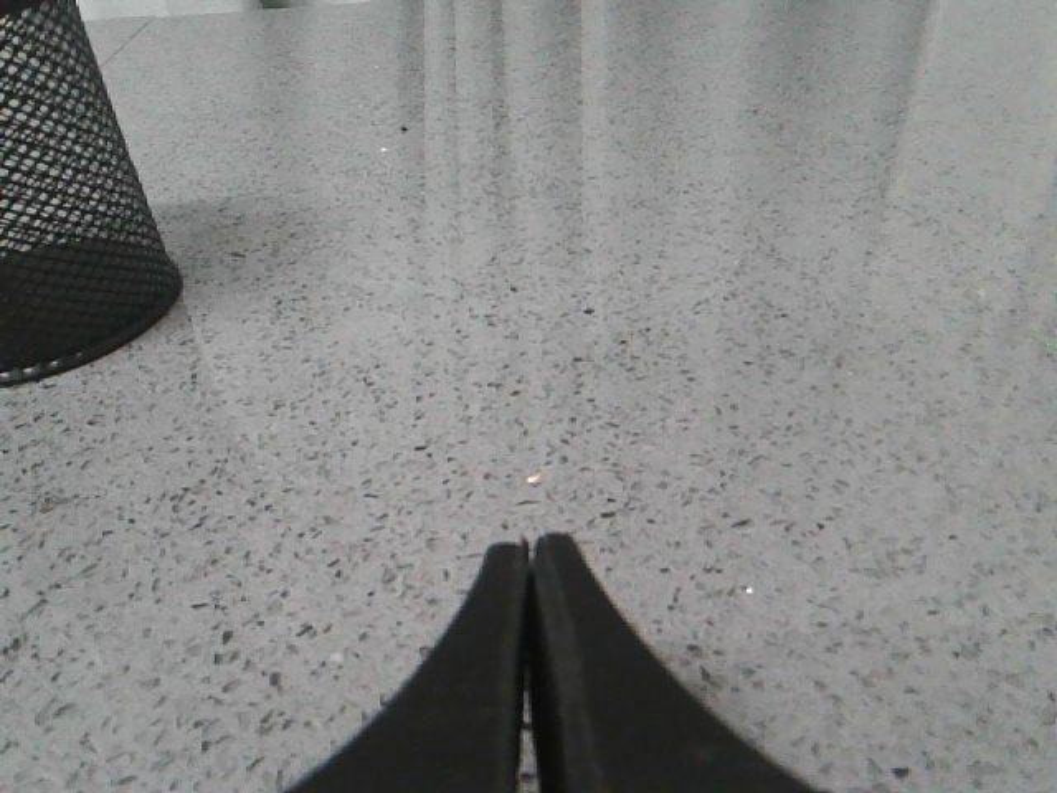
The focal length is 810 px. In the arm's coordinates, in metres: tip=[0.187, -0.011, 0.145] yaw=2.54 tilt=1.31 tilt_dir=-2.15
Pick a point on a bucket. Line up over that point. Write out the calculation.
Bucket: pixel (66, 217)
Spot straight below the gripper: (558, 735)
Error right in the image ≈ -0.126 m
Error up in the image ≈ 0.134 m
Image right, in the arm's axes = (cos(yaw), sin(yaw)) = (cos(2.54), sin(2.54)) = (-0.824, 0.566)
Image up, in the arm's axes = (-sin(yaw), cos(yaw)) = (-0.566, -0.824)
Move = error right × image right + error up × image up = -0.126 × (-0.824, 0.566) + 0.134 × (-0.566, -0.824) = (0.028, -0.182) m
Target = tip + move = (0.187, -0.011) + (0.028, -0.182) = (0.215, -0.193) m
Distance to move = √(0.028² + (-0.182)²) = 0.184 m
Lined up to begin with (within 0.02 m)? 0.184 ≥ 0.02, so no
